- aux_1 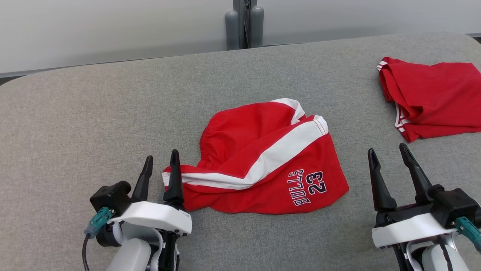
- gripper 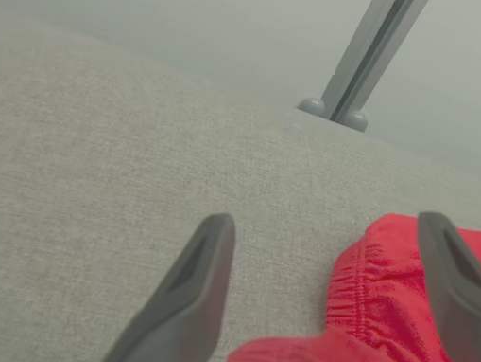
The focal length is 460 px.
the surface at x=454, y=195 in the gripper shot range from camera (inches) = 13
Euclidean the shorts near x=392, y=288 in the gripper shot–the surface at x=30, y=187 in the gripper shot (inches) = 6
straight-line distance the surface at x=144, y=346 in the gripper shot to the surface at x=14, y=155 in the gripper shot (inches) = 7
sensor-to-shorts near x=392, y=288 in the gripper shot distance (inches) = 7
